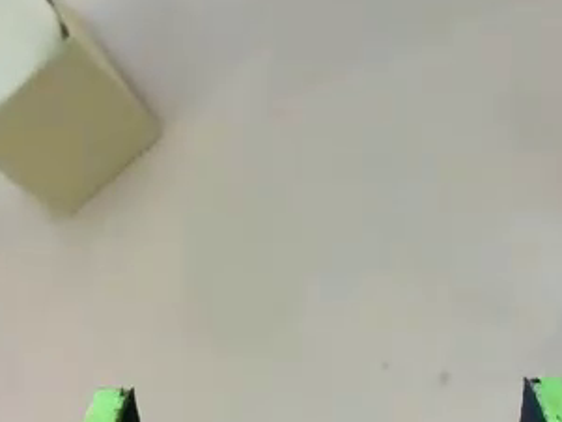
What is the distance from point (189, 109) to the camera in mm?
406

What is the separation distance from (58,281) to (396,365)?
0.672 feet

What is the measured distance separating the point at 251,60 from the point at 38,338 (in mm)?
206

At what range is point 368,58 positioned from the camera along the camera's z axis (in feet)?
1.214

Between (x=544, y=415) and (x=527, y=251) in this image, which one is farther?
(x=527, y=251)

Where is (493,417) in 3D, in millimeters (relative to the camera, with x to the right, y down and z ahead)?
(84, 82, 253)

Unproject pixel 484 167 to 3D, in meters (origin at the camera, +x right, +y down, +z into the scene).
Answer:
(0.095, -0.021, 0.309)

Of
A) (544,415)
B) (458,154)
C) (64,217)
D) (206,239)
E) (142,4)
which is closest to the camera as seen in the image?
(544,415)

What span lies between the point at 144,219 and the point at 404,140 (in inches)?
5.85

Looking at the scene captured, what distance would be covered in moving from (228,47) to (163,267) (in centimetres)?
15.1

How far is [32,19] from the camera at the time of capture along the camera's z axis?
324mm

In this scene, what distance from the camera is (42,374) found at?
1.155ft

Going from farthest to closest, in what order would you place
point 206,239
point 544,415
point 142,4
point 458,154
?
point 142,4 > point 206,239 > point 458,154 > point 544,415

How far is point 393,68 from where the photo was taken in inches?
14.20

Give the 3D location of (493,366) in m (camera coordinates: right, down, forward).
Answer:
(0.086, 0.063, 0.263)

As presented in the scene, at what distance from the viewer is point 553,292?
0.268 m

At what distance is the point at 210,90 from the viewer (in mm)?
407

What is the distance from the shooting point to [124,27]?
0.478 meters

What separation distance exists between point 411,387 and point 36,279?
23.3cm

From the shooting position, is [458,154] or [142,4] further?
[142,4]

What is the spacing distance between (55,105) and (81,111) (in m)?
0.016

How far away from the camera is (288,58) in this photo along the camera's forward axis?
0.395 meters

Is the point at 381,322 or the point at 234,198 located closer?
the point at 381,322
